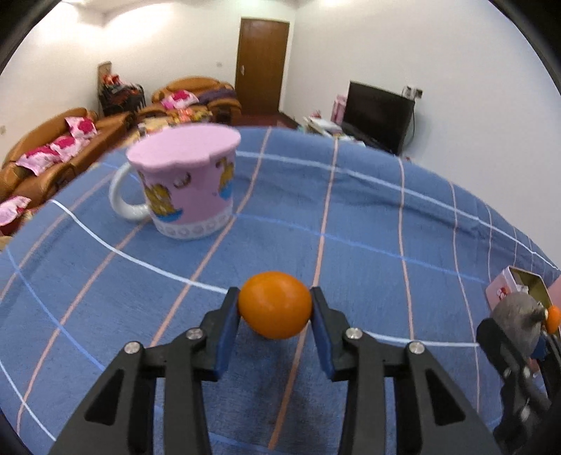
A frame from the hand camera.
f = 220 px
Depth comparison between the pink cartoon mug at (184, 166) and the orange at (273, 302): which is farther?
pink cartoon mug
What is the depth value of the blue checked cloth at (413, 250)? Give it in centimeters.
20.3
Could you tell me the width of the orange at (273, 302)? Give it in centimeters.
3.7
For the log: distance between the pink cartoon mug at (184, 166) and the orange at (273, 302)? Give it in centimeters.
10.9
